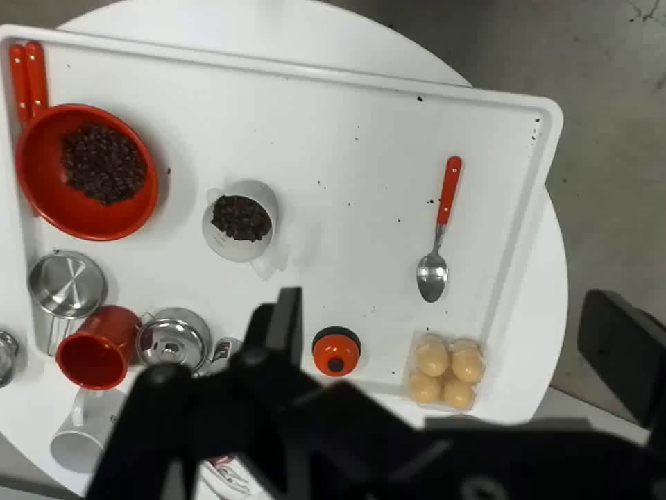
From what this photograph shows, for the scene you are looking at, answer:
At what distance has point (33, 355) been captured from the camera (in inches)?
30.42

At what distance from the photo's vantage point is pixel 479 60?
4.313 feet

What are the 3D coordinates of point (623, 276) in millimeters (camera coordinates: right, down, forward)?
(895, 80, 1553)

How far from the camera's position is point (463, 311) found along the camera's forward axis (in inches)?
27.93

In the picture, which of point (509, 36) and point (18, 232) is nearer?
point (18, 232)

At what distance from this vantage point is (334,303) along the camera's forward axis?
712mm

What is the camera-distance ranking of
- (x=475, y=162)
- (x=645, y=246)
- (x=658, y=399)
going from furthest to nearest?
(x=645, y=246)
(x=475, y=162)
(x=658, y=399)

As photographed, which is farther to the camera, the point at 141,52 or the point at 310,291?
the point at 310,291

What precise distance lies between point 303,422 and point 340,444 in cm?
1.0

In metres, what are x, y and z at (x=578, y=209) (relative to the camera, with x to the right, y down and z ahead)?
(0.718, -0.119, 1.476)

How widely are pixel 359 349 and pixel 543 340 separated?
0.26 meters

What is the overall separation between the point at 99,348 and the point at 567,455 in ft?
2.31

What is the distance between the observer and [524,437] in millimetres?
94

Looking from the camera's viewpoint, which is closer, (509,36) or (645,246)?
(509,36)

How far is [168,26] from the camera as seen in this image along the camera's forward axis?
1.897 ft

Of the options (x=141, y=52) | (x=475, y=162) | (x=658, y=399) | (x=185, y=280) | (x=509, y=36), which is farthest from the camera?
(x=509, y=36)

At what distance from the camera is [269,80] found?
1.962ft

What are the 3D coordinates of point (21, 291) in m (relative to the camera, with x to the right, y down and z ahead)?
(-0.439, 0.058, 0.727)

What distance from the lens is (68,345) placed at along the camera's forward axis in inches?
25.72

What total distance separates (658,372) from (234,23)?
1.875ft

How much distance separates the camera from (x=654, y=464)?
0.250 feet

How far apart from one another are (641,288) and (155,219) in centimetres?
149.9

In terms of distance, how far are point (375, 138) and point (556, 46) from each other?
929 mm
